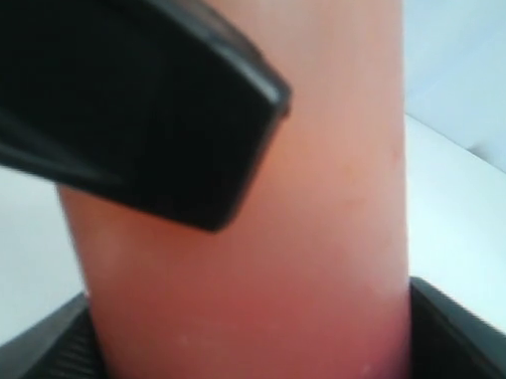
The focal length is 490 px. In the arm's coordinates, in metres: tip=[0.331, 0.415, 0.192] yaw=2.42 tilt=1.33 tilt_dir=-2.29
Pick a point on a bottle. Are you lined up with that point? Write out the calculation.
Bottle: at (254, 280)
Spot straight below the gripper: below the picture
Gap right in the picture ≈ -0.001 m
Gap up in the picture ≈ -0.023 m, after correcting for the viewing angle (in raw pixels, the point is above the landing spot)
Picture right, in the arm's axes = (cos(yaw), sin(yaw)) = (cos(2.42), sin(2.42)) = (-0.751, 0.661)
Picture up, in the arm's axes = (-sin(yaw), cos(yaw)) = (-0.661, -0.751)
Move = gap right * picture right + gap up * picture up = -0.001 * (-0.751, 0.661) + (-0.023) * (-0.661, -0.751) = (0.016, 0.017) m
New position = tip + move = (0.331, 0.415) + (0.016, 0.017) = (0.347, 0.432) m
Distance to move = sqrt(0.016^2 + 0.017^2) = 0.023 m
Lined up (within 0.02 m)? 0.023 >= 0.02, so no
